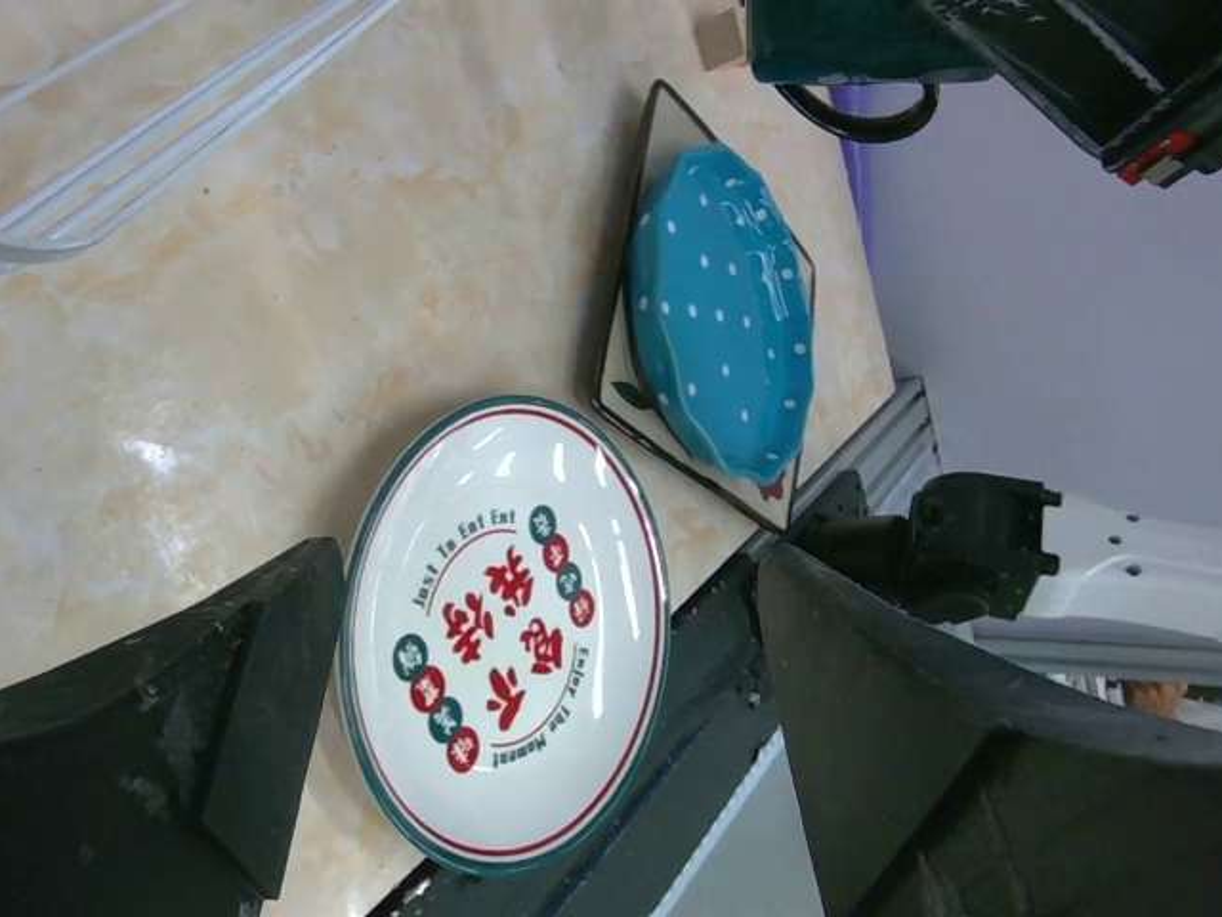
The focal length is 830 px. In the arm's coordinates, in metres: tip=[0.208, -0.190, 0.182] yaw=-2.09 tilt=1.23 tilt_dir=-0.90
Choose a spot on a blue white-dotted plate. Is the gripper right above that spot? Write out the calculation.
Blue white-dotted plate: at (718, 272)
Spot straight below the gripper: (162, 586)
Offset right in the picture ≈ 0.295 m
Offset up in the picture ≈ 0.194 m
Picture right, in the arm's axes = (cos(yaw), sin(yaw)) = (cos(-2.09), sin(-2.09)) = (-0.496, -0.868)
Picture up, in the arm's axes = (-sin(yaw), cos(yaw)) = (0.868, -0.496)
Move = offset right × picture right + offset up × picture up = 0.295 × (-0.496, -0.868) + 0.194 × (0.868, -0.496) = (0.022, -0.352) m
Goal = tip + move = (0.208, -0.190) + (0.022, -0.352) = (0.230, -0.542) m
Distance to move = √(0.022² + (-0.352)²) = 0.353 m
Lined up (within 0.02 m)? 0.353 ≥ 0.02, so no
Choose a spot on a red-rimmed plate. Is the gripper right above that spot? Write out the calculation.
Red-rimmed plate: at (505, 606)
Spot straight below the gripper: (162, 586)
Offset right in the picture ≈ 0.150 m
Offset up in the picture ≈ -0.004 m
Picture right, in the arm's axes = (cos(yaw), sin(yaw)) = (cos(-2.09), sin(-2.09)) = (-0.496, -0.868)
Picture up, in the arm's axes = (-sin(yaw), cos(yaw)) = (0.868, -0.496)
Move = offset right × picture right + offset up × picture up = 0.150 × (-0.496, -0.868) + (-0.004) × (0.868, -0.496) = (-0.078, -0.128) m
Goal = tip + move = (0.208, -0.190) + (-0.078, -0.128) = (0.130, -0.318) m
Distance to move = √((-0.078)² + (-0.128)²) = 0.150 m
Lined up (within 0.02 m)? 0.150 ≥ 0.02, so no
